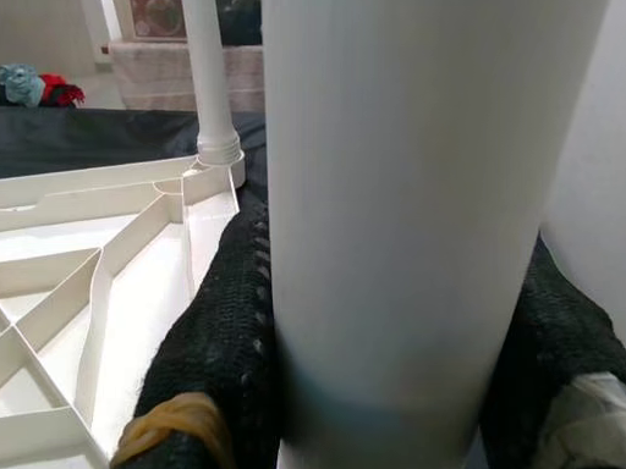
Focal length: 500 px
### Please report the distance between the lens and the spot at [622, 216]. In metres, please.
Approximately 0.399m.

### Depth-wise, the spot at [50, 387] or the spot at [133, 211]: which comes first?
The spot at [50, 387] sits closer.

### The spot at [97, 312] or the spot at [157, 362]: which one is nearer the camera?
I'd say the spot at [157, 362].

### For this photo, is the spot at [319, 313] or the spot at [136, 297] closer to the camera?
That would be the spot at [319, 313].

